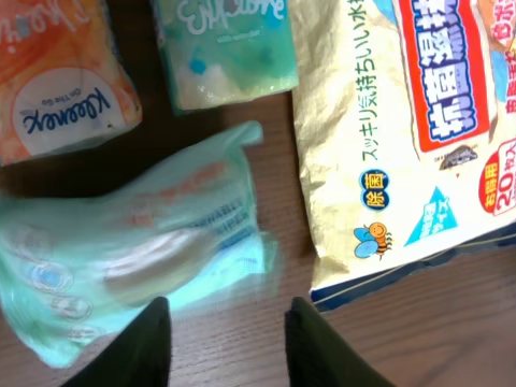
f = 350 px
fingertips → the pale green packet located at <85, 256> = 6cm
